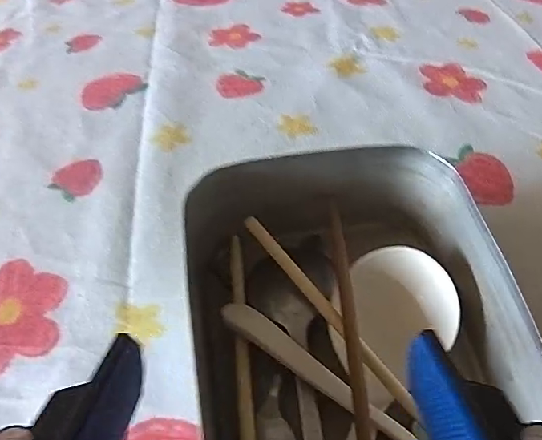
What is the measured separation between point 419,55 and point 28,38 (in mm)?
378

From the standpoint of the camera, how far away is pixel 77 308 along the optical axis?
23.1 centimetres

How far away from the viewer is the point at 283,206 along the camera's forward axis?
236 millimetres

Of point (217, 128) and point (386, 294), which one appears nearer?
point (386, 294)

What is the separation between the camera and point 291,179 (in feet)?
0.74

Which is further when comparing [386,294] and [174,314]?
[174,314]

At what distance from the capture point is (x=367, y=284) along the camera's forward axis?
0.680ft

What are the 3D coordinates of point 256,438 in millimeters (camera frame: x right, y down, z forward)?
(-6, 88, 184)

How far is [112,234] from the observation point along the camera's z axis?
262mm

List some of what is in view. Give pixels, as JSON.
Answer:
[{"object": "tin", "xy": [487, 224]}]

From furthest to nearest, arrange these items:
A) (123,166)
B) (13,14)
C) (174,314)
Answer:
(13,14) > (123,166) > (174,314)

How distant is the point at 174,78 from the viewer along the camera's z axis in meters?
0.36

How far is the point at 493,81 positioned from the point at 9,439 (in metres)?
0.40

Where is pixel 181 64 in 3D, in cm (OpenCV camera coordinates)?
(-7.2, -12.4, 37.6)

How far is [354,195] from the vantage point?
23.8cm

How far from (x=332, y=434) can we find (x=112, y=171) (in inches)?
7.96

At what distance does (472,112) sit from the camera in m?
0.33

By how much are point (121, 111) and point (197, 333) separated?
0.22m
